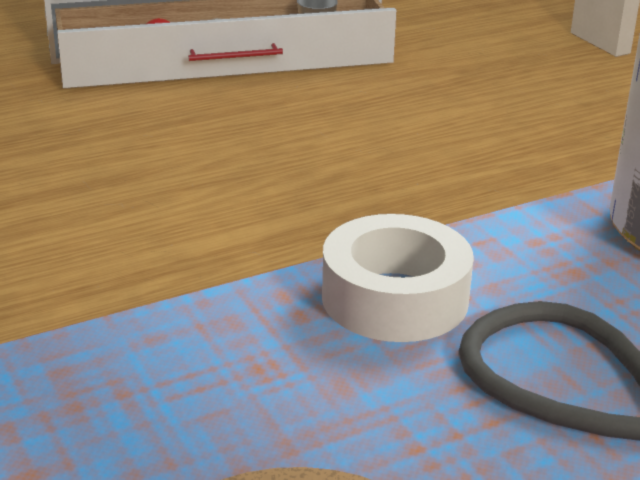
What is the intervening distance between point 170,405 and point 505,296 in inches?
4.95

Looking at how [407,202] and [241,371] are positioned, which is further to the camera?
[407,202]

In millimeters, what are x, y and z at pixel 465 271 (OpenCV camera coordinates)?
(48, 10, 383)

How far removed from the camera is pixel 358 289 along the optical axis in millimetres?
376

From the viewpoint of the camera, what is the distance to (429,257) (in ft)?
1.33

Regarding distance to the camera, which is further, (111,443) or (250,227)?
(250,227)

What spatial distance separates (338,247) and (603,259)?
10.3cm

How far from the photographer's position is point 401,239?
1.342 feet

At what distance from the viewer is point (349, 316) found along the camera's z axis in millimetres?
383

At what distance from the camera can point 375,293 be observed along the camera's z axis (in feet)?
1.23

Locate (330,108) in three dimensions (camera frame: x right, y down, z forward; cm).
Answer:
(1.8, -22.3, 198.2)

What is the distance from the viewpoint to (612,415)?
341mm

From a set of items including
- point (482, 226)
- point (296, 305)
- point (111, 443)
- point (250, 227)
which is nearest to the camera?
point (111, 443)

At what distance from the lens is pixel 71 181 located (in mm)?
1743

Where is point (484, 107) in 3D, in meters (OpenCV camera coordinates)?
(0.282, -0.227, 1.999)

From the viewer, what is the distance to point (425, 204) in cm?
170.7

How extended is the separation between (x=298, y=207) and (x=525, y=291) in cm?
128.9

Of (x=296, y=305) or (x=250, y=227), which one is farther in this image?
(x=250, y=227)

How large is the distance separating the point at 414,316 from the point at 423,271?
38 millimetres

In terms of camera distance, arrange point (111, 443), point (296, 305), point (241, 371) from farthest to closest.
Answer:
1. point (296, 305)
2. point (241, 371)
3. point (111, 443)

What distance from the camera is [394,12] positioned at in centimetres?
208.0

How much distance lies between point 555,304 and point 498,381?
48 mm

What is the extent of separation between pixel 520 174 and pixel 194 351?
146.7cm
